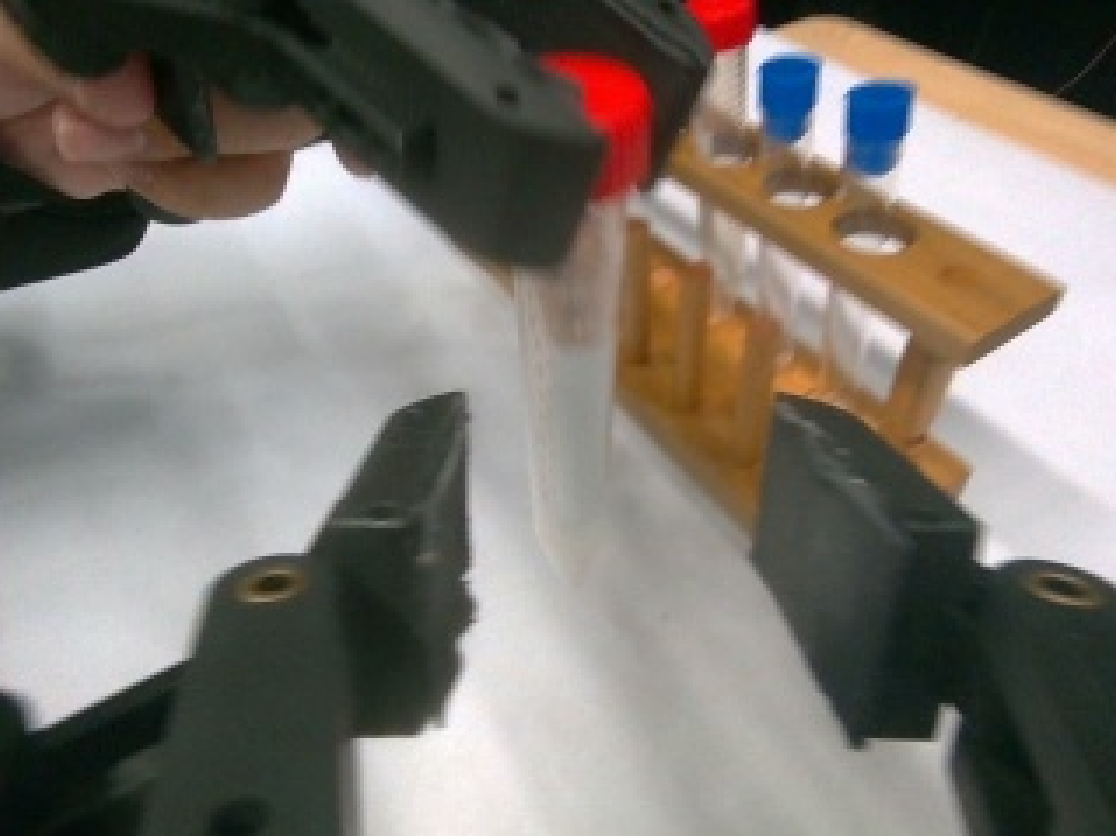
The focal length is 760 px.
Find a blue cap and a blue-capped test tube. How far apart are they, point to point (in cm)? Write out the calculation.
Blue cap: at (792, 71), depth ≈ 20.4 cm
Blue-capped test tube: at (879, 99), depth ≈ 18.9 cm
Gap across the image ≈ 2.2 cm
Depth gap = 20.4 - 18.9 = 1.5 cm
Distance = √(gap across the image² + depth gap²) = √(2.2² + 1.5²) = 2.7 cm
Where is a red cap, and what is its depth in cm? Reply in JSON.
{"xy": [617, 92], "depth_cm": 9.7}
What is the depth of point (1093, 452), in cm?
25.7
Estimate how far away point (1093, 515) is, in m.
0.240
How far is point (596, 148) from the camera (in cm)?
8.3
